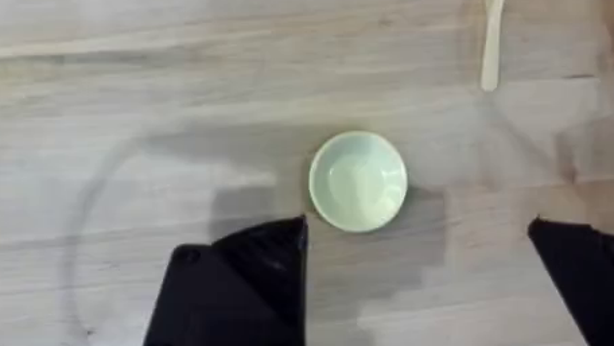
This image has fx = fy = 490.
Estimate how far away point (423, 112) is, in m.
0.408
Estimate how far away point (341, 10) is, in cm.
39.8
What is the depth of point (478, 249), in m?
0.417
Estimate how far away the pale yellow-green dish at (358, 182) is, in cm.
39.3
